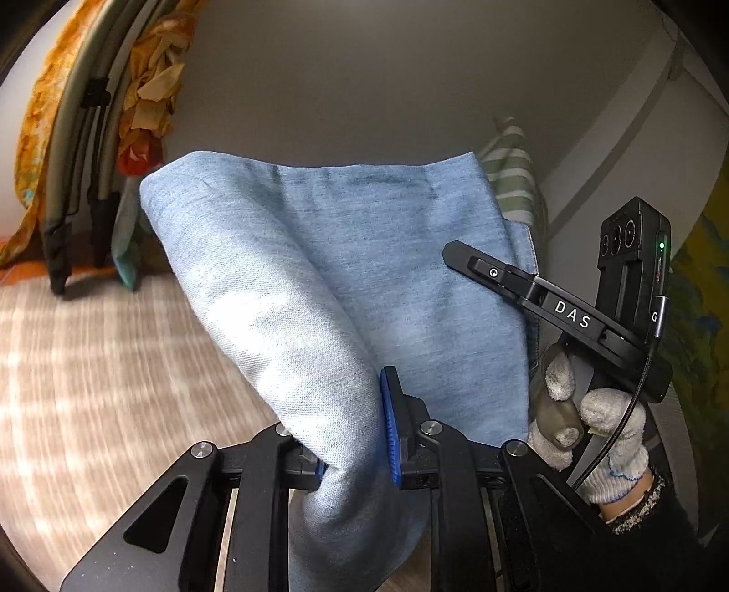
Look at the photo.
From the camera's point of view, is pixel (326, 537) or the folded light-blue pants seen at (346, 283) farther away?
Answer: folded light-blue pants seen at (346, 283)
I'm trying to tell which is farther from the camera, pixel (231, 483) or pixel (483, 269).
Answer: pixel (483, 269)
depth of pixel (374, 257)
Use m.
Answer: 0.143
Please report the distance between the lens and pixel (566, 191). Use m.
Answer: 0.782
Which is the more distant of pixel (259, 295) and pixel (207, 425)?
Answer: pixel (207, 425)
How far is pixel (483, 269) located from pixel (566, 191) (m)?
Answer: 1.016
